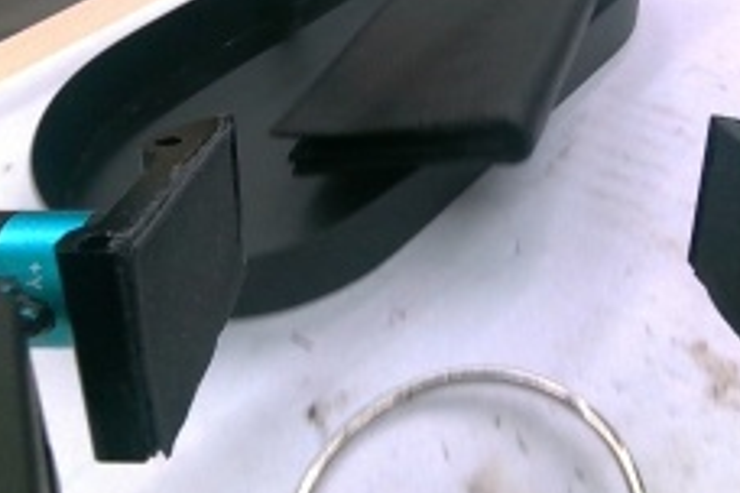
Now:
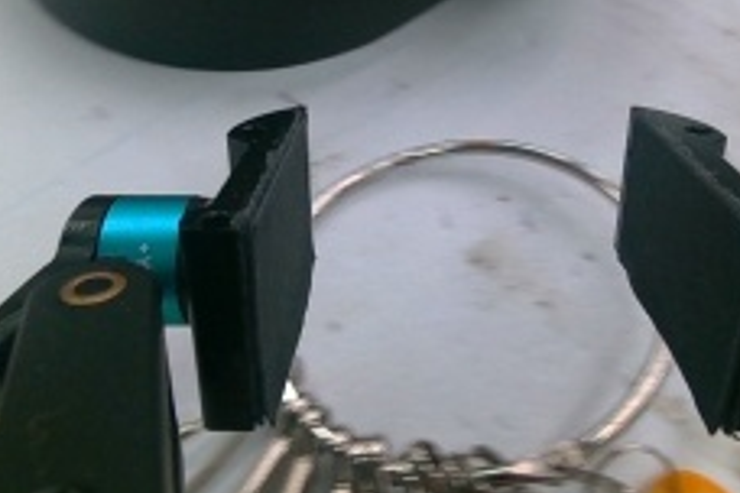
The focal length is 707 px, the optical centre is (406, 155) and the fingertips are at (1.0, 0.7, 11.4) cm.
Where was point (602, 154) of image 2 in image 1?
[588, 364]
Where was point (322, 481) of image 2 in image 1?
out of view
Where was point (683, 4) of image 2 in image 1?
[658, 187]
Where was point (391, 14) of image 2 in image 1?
[386, 242]
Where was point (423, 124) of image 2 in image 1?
[421, 354]
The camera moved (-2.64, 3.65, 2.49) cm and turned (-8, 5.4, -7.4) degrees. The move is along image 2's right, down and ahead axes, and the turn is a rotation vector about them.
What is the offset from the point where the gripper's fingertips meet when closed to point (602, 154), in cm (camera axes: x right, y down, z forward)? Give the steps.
Same point in image 1: (588, 364)
Lens distortion: small
Corrected for the turn = (588, 364) rotated by (8, -5.4, 7.4) degrees = (493, 274)
Shift in y = 274 - 154 = 120 px
Pixels from centre = 274 - 155 = 119 px
Depth = (focal length × move down - pixels from centre × move ahead) / shift = (707 × 3.65 - 119 × 2.49) / 120 = (2580.55 - 296.31) / 120 = 2284.24 / 120 = 19.0 cm
Right of the camera = (x - centre x) × depth / focal length = (602 - 406) × 19.0 / 707 = 5.3 cm
Down from the camera = (y - centre y) × depth / focal length = (154 - 155) × 19.0 / 707 = 0.0 cm
From the fingertips = (right, down, depth) - fingertips = (5.3, 0.0, 19.0) - (1.0, 0.7, 11.4) = (4.3, -0.7, 7.6) cm
Between the fingers? no
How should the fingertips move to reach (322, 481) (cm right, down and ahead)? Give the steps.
Same point in image 1: out of view, so can't triangulate
Estimated depth ≈ 12.9 cm
Right of the camera = (x - centre x) × depth / focal length = (322 - 406) × 12.9 / 707 = -1.5 cm
Down from the camera = (y - centre y) × depth / focal length = (481 - 155) × 12.9 / 707 = 5.9 cm
From the fingertips = (right, down, depth) - fingertips = (-1.5, 5.9, 12.9) - (1.0, 0.7, 11.4) = (-2.5, 5.2, 1.5) cm
Between the fingers? no
